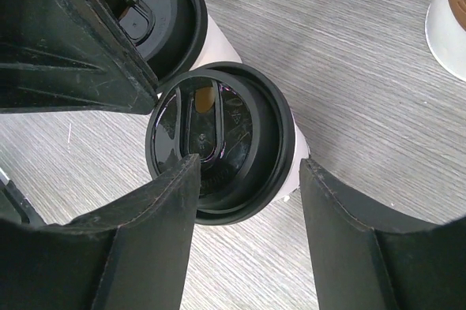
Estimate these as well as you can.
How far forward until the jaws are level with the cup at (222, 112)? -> The cup at (222, 112): 1.0 in.
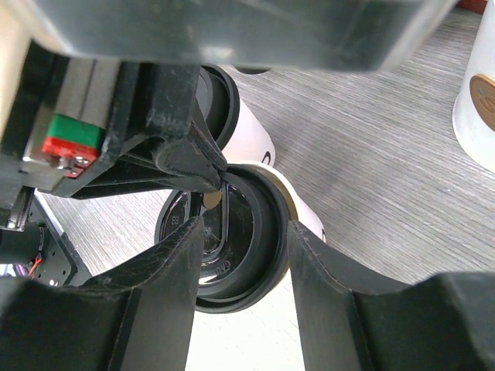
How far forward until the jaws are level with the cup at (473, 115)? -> The cup at (473, 115): 2.9 in.
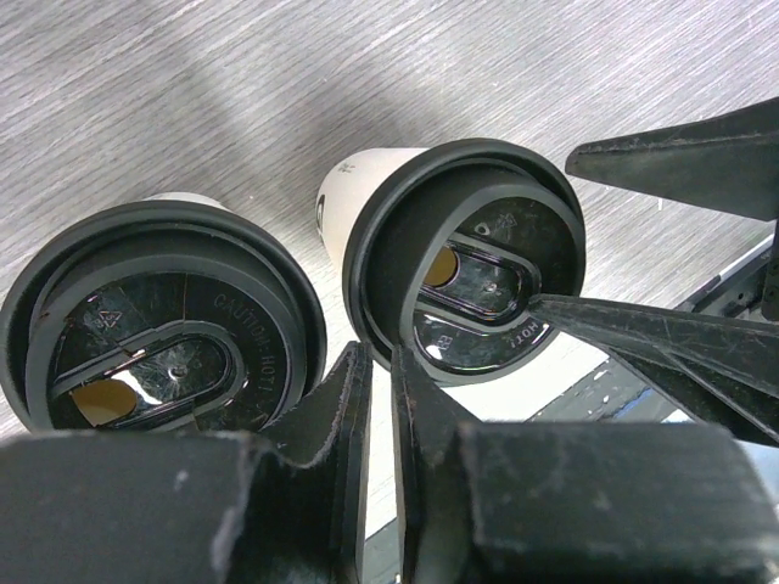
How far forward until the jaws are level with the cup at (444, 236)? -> The cup at (444, 236): 0.6 in.
